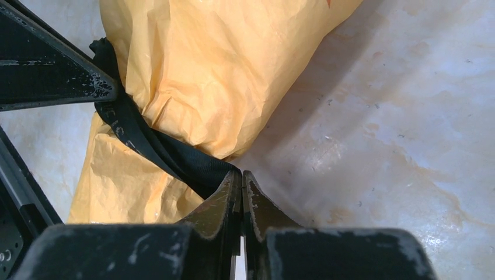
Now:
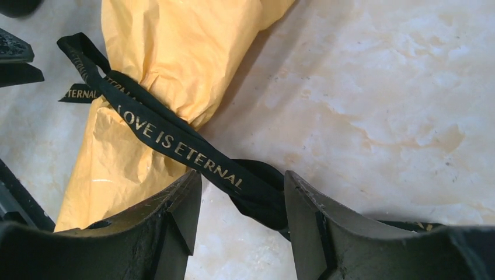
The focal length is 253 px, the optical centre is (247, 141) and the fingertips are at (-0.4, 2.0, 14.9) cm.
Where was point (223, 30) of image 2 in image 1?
[263, 49]
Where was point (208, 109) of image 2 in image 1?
[235, 152]
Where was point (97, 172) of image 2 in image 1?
[96, 214]
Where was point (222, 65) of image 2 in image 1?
[258, 101]
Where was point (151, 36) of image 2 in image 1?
[159, 44]
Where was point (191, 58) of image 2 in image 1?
[215, 81]
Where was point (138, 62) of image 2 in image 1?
[144, 78]
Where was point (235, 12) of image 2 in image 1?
[284, 23]
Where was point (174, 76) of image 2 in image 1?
[190, 103]
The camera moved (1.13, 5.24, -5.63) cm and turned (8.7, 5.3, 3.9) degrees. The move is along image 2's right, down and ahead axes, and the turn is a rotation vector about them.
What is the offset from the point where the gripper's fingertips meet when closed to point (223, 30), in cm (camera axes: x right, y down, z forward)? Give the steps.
In image 1: (263, 49)
Lens distortion: small
Without the rotation = (263, 49) rotated by (-8.7, -5.3, -3.9) degrees = (235, 91)
Shift in y = 91 - 30 = 61 px
Pixels from centre = 91 - 141 = -50 px
Depth = (focal length * move down - pixels from centre * move ahead) / shift = (253 * 5.24 - (-50) * (-5.63)) / 61 = (1325.72 - 281.5) / 61 = 1044.22 / 61 = 17.1 cm
Right of the camera = (x - centre x) * depth / focal length = (223 - 247) * 17.1 / 253 = -1.6 cm
Down from the camera = (y - centre y) * depth / focal length = (30 - 141) * 17.1 / 253 = -7.5 cm
Offset = (right, down, depth) - fingertips = (-1.6, -7.5, 17.1) - (-0.4, 2.0, 14.9) = (-1.2, -9.5, 2.2) cm
Between the fingers? no
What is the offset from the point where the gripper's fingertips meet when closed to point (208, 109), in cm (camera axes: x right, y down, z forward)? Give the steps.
In image 1: (235, 152)
Lens distortion: small
Without the rotation = (235, 152) rotated by (-8.7, -5.3, -3.9) degrees = (213, 193)
Shift in y = 193 - 109 = 84 px
Pixels from centre = 193 - 141 = 52 px
Depth = (focal length * move down - pixels from centre * move ahead) / shift = (253 * 5.24 - 52 * (-5.63)) / 84 = (1325.72 - (-292.76)) / 84 = 1618.48 / 84 = 19.3 cm
Right of the camera = (x - centre x) * depth / focal length = (208 - 247) * 19.3 / 253 = -3.0 cm
Down from the camera = (y - centre y) * depth / focal length = (109 - 141) * 19.3 / 253 = -2.4 cm
Offset = (right, down, depth) - fingertips = (-3.0, -2.4, 19.3) - (-0.4, 2.0, 14.9) = (-2.6, -4.4, 4.4) cm
Between the fingers? no
